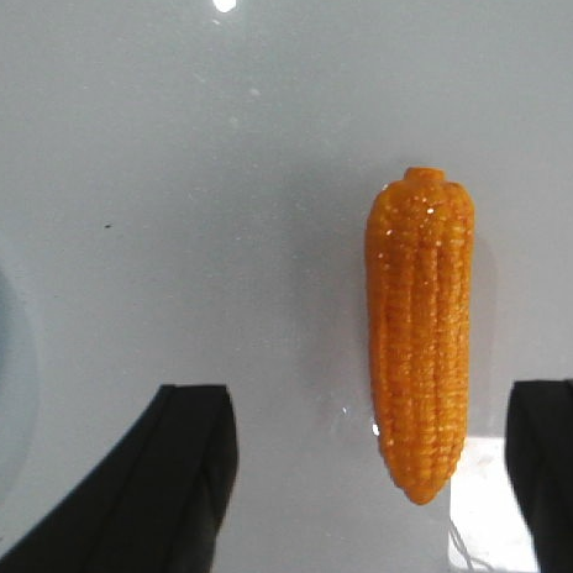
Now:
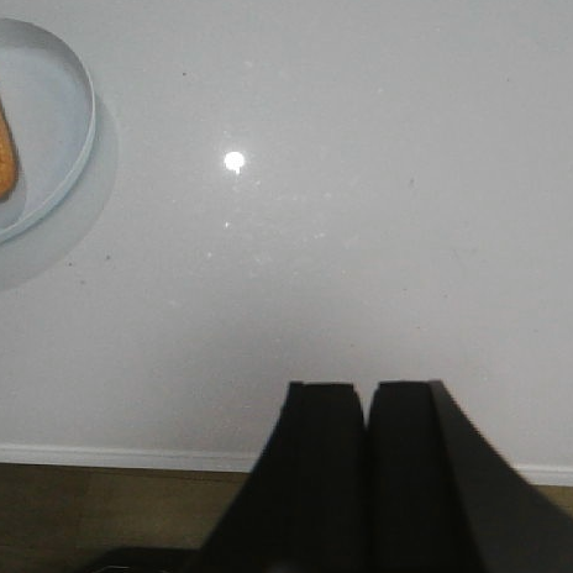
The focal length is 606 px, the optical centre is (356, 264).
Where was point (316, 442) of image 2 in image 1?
on the gripper
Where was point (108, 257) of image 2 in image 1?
hidden
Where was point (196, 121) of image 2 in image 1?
[137, 309]
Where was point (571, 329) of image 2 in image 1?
out of view
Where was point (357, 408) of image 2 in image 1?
on the gripper
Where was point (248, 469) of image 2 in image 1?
out of view
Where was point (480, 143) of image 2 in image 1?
[549, 328]
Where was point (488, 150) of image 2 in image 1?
[560, 338]
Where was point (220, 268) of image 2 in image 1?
hidden
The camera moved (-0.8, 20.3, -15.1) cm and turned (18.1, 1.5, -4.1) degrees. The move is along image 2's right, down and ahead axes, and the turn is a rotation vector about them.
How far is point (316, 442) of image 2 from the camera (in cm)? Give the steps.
Match in image 1: it moves with the camera, so can't triangulate
Estimated depth ≈ 9.2 cm
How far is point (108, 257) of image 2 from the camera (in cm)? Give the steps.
Match in image 1: hidden, so can't triangulate
Estimated depth ≈ 38.8 cm
